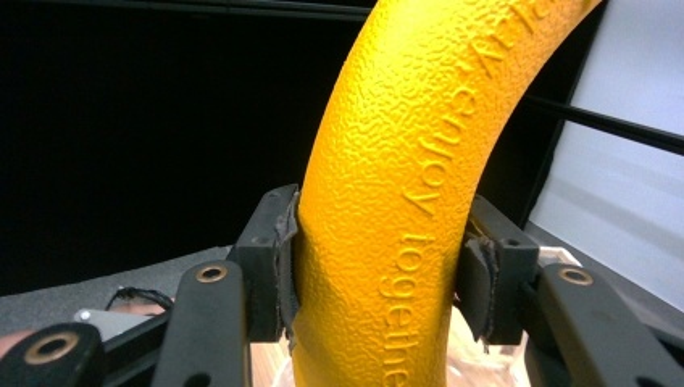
> i need the depth for pixel (128, 153)
102 centimeters
> If I'm looking through this camera, how far away is pixel (220, 97)?
105 centimeters
> Less than 280 centimeters from the camera: is that where pixel (613, 23) is?
Yes
> Please compute the straight-line distance between pixel (128, 153) and pixel (45, 104).
22 centimeters
